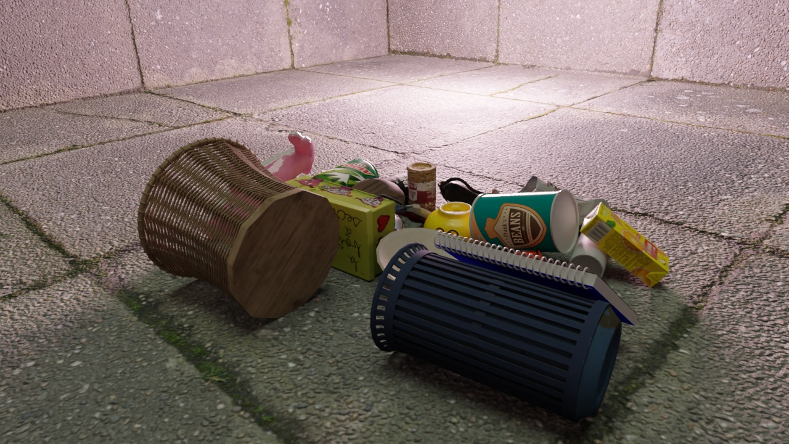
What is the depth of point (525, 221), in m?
0.86
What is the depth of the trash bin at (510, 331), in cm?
63.9
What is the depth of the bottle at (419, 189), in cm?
109.3
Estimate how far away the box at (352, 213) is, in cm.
94.3
